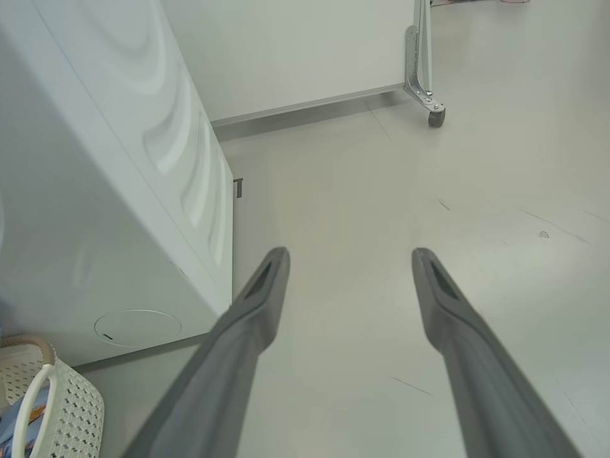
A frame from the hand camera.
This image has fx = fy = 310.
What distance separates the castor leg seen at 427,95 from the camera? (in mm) Approximately 975 mm.
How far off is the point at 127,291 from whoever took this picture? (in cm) Approximately 41.6 cm.
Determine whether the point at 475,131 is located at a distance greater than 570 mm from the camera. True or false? True.
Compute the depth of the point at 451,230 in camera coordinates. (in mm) Approximately 621 mm.
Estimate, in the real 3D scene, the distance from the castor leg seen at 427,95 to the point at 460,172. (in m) Approximately 0.359 m.
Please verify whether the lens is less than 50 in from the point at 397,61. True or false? True.
